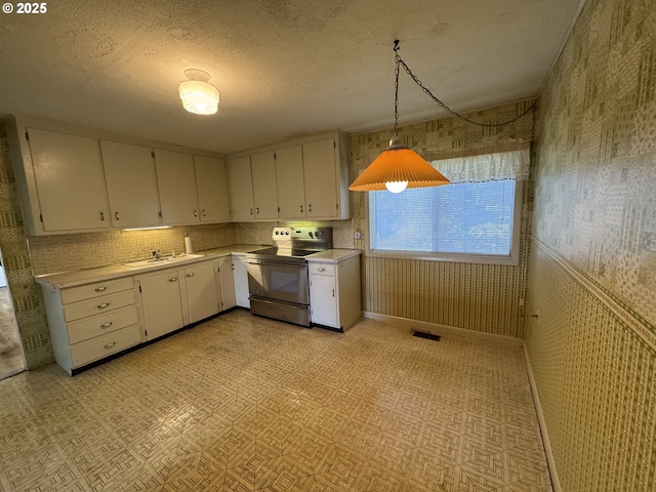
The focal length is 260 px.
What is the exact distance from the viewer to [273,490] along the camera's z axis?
53.7 inches

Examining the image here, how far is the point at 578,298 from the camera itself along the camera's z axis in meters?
1.13

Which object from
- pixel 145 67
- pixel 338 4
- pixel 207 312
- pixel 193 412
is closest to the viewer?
pixel 338 4

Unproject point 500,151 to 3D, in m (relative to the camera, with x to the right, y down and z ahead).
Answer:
(1.62, -0.89, 2.44)

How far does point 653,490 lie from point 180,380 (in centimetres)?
275

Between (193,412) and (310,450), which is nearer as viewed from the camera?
(310,450)

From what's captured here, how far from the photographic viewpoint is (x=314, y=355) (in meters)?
2.63

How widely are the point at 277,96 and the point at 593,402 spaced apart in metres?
2.52

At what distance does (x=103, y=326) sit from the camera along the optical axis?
8.42 ft

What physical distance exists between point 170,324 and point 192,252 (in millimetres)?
1093

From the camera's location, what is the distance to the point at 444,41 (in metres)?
1.48

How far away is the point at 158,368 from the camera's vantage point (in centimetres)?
250

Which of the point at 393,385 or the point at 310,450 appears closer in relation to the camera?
the point at 310,450

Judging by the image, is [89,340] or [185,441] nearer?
[185,441]

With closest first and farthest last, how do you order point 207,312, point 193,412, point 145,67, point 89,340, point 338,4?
point 338,4
point 145,67
point 193,412
point 89,340
point 207,312

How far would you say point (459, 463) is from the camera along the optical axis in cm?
147

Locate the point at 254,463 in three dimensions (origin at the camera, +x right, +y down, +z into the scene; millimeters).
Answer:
(-428, 1272, 1517)

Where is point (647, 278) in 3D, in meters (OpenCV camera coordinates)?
(0.82, 0.08, 0.67)

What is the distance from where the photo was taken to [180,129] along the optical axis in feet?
9.08

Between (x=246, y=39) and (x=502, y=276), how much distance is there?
290 cm

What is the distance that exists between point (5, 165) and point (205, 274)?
2051mm

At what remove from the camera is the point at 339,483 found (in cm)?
138

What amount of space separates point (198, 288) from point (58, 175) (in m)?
1.76
